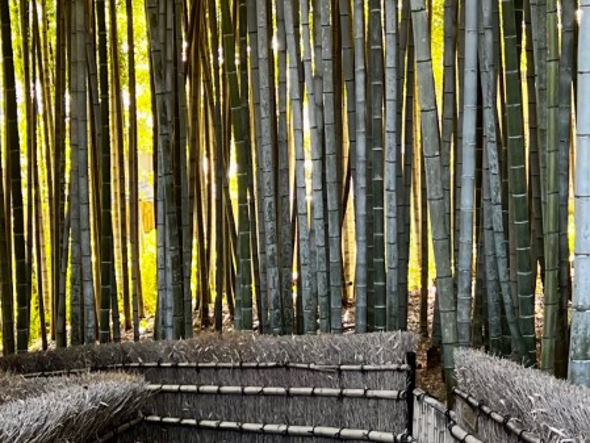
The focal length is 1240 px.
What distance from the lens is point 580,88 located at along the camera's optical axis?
2906 mm

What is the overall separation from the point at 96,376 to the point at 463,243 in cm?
129

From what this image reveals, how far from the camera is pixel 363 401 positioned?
3832 millimetres

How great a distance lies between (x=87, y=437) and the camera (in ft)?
8.93

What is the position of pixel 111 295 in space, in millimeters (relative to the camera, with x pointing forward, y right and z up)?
(6217, -926, -367)

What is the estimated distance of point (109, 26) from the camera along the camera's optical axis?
6566 mm

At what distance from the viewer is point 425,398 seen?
11.6 feet

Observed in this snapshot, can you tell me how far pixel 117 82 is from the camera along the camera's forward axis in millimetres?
6735

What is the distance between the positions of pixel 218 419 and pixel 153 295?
5.72m

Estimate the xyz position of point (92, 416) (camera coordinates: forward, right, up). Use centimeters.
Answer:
(273, -44, -42)

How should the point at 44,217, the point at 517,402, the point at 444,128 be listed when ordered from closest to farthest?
the point at 517,402
the point at 444,128
the point at 44,217

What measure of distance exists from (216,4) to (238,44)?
0.68m

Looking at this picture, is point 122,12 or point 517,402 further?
point 122,12

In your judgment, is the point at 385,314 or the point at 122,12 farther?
the point at 122,12

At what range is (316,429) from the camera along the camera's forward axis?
13.0 feet

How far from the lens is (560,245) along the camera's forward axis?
3590mm

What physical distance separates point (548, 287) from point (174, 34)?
255cm

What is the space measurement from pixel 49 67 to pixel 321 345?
12.1 feet

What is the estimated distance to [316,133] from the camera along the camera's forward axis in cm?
449

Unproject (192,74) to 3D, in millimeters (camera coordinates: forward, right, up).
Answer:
(6601, -553, 793)

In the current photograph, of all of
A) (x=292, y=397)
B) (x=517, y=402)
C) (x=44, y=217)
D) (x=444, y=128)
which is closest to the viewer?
(x=517, y=402)

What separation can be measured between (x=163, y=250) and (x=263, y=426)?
1.55 metres

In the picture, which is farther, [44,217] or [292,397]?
[44,217]
